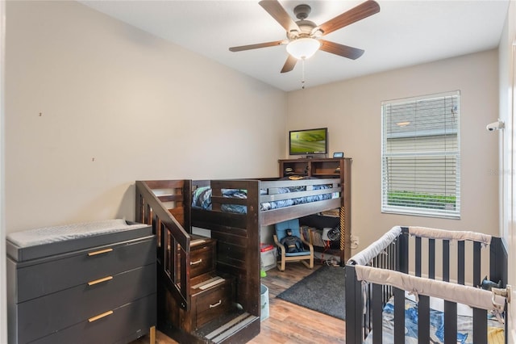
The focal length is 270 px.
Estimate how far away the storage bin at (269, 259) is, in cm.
355.3
